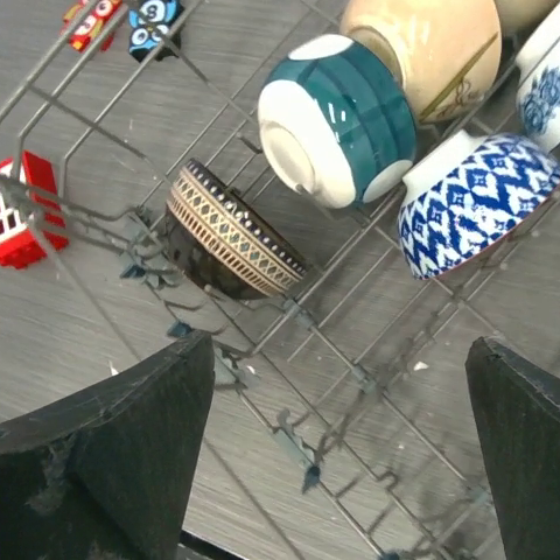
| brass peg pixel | brass peg not found |
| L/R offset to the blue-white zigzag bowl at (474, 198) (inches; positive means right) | +2.8 |
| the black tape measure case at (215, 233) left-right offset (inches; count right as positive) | not visible |
